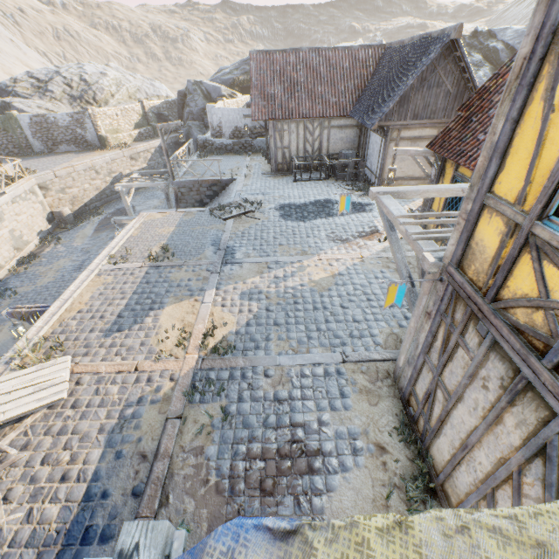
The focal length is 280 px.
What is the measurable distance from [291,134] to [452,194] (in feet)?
40.1

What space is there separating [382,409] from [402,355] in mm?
1075

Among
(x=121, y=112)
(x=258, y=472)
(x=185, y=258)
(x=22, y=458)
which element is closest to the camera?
(x=258, y=472)

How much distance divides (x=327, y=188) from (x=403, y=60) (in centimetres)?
622

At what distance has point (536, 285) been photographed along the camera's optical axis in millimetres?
2359

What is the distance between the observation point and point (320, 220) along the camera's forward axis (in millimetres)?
11734

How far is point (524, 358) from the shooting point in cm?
248

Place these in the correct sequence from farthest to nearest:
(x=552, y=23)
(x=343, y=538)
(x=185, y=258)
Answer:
1. (x=185, y=258)
2. (x=552, y=23)
3. (x=343, y=538)

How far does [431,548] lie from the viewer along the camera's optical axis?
4.75ft

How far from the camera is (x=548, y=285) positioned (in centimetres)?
228

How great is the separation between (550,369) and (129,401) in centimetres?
634

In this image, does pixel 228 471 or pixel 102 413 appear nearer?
pixel 228 471

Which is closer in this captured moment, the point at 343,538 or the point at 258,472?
the point at 343,538

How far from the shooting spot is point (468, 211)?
322 cm

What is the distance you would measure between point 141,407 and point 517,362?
589 centimetres

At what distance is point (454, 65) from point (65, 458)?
54.9 feet

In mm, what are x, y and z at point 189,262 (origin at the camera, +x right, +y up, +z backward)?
(-3048, 580, -9516)

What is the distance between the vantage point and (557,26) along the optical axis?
2.11 m

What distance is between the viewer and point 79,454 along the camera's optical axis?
15.7 ft

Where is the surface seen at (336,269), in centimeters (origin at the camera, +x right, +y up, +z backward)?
(181, 32, -886)

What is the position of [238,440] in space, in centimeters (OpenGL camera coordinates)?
(-71, -281, -487)

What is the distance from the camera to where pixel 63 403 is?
5.55m

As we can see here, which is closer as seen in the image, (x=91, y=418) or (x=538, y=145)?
(x=538, y=145)
